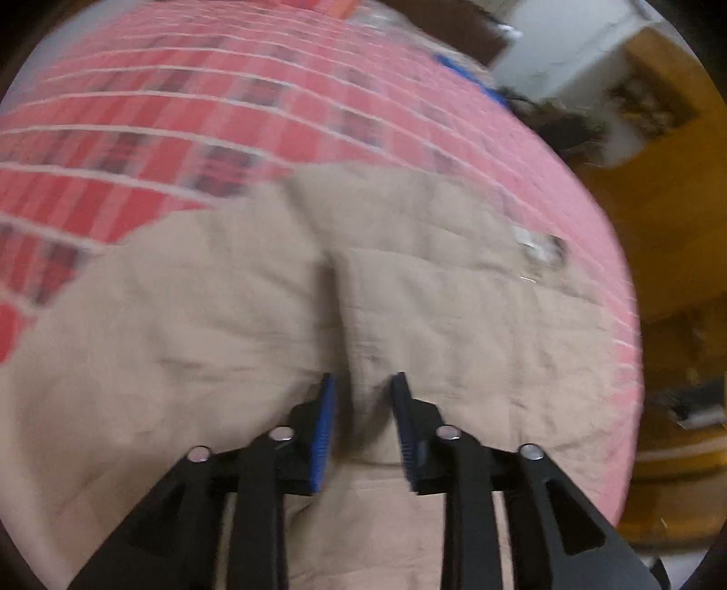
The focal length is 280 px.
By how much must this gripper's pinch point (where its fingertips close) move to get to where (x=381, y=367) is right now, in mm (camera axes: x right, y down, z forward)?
(8, -5, 1)

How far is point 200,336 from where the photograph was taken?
0.105 meters

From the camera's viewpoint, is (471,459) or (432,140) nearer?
(471,459)

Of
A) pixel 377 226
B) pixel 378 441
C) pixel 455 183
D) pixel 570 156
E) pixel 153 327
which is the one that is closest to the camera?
pixel 153 327

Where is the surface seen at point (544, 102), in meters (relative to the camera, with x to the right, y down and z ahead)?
(1.720, -1.950, 1.678)

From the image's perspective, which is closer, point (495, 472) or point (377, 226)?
point (495, 472)

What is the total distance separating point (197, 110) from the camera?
151 mm

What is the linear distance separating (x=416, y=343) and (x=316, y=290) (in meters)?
0.060

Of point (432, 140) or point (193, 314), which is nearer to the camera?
point (193, 314)

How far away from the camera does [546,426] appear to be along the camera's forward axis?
190 millimetres

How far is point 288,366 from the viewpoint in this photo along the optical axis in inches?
4.81

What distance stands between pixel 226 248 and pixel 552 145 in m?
2.392

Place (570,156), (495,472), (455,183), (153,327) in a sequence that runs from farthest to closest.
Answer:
(570,156) → (455,183) → (153,327) → (495,472)

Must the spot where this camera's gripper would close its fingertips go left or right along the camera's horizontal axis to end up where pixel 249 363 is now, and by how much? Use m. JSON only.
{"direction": "left", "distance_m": 0.050}

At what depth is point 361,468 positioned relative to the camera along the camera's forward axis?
0.127m

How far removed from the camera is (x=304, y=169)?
0.163 m

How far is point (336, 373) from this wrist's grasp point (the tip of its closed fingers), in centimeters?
1.4

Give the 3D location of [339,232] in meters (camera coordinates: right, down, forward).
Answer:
(-0.015, -0.043, 0.158)

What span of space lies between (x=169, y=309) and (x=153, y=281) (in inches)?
0.69

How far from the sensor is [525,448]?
0.065 metres

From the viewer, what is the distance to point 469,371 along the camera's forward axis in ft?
0.527

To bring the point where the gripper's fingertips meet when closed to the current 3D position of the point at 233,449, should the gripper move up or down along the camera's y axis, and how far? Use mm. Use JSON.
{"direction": "down", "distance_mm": 23}

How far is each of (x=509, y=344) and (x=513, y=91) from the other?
258.2 cm

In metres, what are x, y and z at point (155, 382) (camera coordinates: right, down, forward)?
(-0.090, 0.033, 0.091)

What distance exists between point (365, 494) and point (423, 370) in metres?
0.076

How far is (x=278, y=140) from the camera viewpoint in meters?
0.173

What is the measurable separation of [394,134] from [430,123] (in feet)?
0.246
